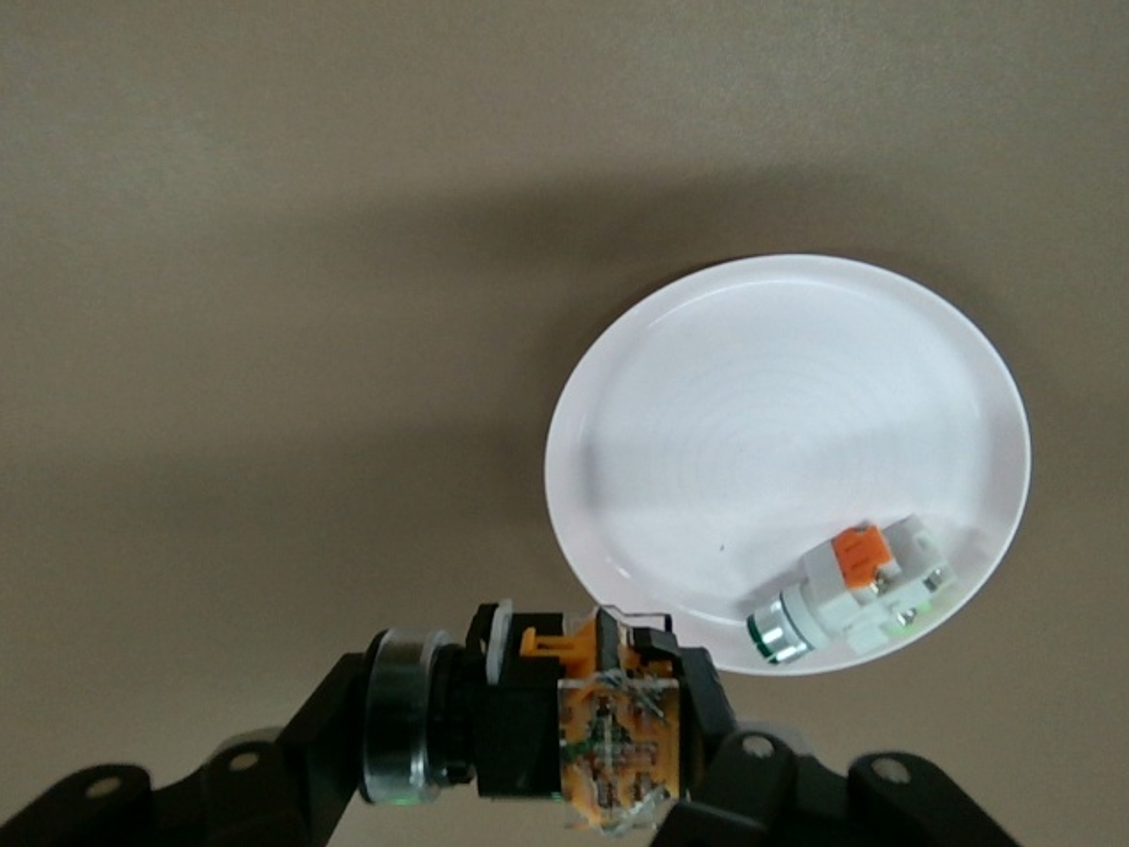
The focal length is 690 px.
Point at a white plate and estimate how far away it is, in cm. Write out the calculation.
Location: (778, 401)
Endpoints: (588, 352), (992, 569)
Size in pixels = √((992 - 588)² + (569 - 352)²) = 459 px
Physical size ≈ 18.4 cm
Depth = focal length × physical size / size in pixels = 690 × 18.4 / 459 = 27.7 cm
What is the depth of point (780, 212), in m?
0.25
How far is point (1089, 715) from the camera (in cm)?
31.1
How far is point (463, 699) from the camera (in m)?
0.13
